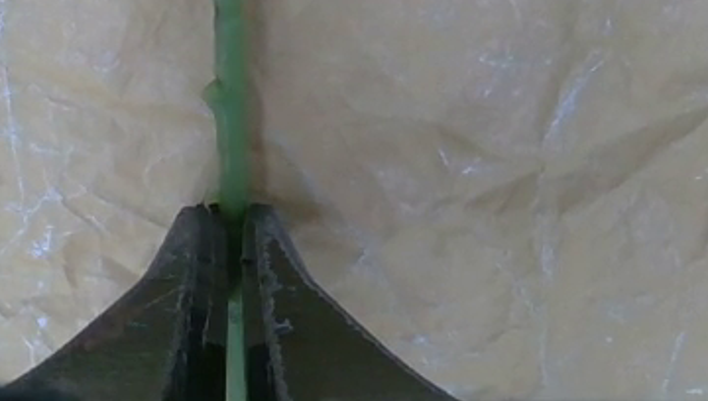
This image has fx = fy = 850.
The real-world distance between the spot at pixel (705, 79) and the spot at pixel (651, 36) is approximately 12 mm.
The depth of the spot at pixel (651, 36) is 140 mm.
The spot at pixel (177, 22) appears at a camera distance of 133 mm.
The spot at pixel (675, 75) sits 143 mm from the camera.
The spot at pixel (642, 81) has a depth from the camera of 143 mm.
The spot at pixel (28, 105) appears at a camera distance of 137 mm.
